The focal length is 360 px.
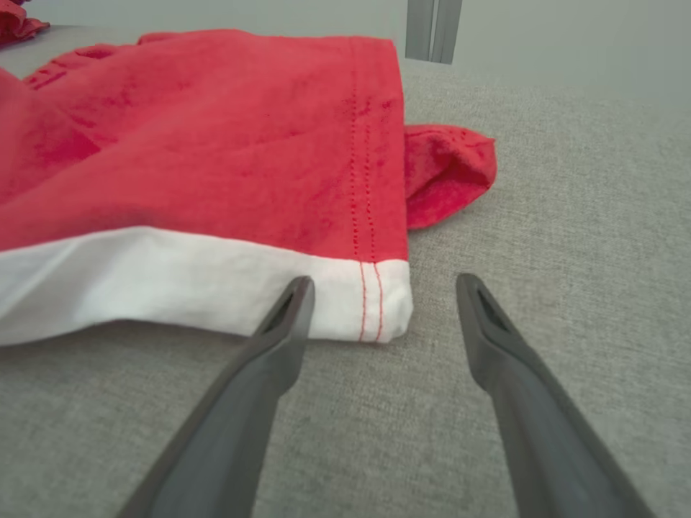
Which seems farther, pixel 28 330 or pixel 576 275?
pixel 576 275

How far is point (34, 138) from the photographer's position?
110 millimetres

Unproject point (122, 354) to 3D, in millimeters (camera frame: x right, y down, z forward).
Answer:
(-73, 31, 122)

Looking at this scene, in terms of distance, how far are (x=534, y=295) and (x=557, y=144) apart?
0.338ft

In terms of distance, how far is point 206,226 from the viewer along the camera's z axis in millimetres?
96

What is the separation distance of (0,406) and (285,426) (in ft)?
0.30

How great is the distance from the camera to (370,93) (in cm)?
12.7

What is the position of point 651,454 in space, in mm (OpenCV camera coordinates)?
(86, 55, 92)

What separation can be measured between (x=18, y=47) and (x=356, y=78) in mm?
367

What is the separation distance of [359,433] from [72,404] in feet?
0.29

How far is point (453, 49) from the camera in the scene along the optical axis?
50.9cm

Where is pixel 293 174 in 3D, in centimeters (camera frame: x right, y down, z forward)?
(-1.5, -2.5, 10.9)

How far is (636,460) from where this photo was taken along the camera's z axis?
91 mm

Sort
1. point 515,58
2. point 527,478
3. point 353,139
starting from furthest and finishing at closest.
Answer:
point 515,58 → point 353,139 → point 527,478

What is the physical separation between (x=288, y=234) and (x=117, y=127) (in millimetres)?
71

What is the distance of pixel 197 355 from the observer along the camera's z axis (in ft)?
0.39

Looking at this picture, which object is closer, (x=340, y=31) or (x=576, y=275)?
(x=576, y=275)

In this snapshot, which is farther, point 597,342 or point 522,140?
point 522,140

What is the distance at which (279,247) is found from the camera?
10.1cm

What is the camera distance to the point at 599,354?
0.359 ft

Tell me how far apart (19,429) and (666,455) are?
0.623ft

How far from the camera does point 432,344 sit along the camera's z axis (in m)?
0.12

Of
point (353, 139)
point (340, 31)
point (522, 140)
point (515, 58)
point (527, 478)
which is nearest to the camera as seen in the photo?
point (527, 478)
